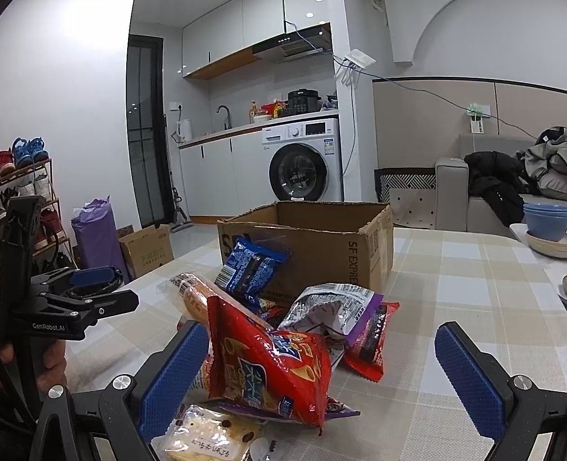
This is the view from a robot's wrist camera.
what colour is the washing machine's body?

The washing machine's body is white.

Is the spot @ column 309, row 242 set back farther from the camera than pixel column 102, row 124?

No

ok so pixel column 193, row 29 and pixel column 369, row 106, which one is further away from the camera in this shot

pixel column 193, row 29

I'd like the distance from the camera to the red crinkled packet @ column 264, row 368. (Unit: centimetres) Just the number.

15.2

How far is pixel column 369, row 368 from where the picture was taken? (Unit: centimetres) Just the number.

23.0

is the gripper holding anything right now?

no, nothing between the jaws

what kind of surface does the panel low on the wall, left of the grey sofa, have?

perforated with small holes

